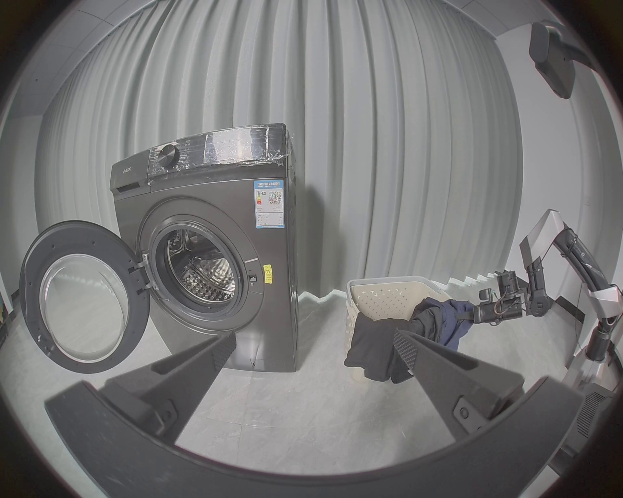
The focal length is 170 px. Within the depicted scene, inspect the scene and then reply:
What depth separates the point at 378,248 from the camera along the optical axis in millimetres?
1031

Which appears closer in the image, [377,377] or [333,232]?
[377,377]

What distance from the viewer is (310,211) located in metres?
0.945

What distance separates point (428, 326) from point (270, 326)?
48.7 centimetres

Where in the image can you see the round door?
[83,294]

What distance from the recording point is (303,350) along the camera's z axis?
2.369 ft

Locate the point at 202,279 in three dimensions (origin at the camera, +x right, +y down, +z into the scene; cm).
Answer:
(-46.9, 13.2, 65.4)

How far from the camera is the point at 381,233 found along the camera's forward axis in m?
0.998

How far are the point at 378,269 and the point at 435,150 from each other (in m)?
0.889

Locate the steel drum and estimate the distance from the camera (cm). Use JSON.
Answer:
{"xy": [199, 266], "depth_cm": 74.1}

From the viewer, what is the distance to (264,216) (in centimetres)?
38.1

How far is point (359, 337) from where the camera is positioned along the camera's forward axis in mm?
446

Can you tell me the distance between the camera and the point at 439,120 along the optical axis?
2.467ft

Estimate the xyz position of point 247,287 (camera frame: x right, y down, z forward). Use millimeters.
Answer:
(-176, 109, 452)

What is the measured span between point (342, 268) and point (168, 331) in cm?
99.6

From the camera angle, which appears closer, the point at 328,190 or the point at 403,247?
the point at 328,190

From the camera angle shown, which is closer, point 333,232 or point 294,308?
point 294,308

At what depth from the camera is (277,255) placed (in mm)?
416

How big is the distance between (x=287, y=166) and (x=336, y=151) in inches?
24.27
